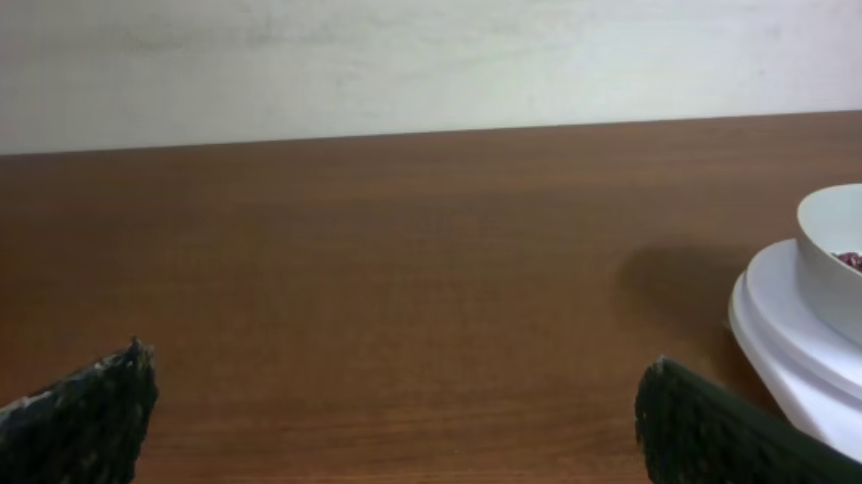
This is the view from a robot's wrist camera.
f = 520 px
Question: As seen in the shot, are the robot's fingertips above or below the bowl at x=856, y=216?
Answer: below

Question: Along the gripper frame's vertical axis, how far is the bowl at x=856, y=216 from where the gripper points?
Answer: 72 mm down

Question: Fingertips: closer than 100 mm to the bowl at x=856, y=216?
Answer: no

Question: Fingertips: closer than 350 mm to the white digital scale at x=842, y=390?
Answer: yes

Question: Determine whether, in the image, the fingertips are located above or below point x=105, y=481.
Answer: above

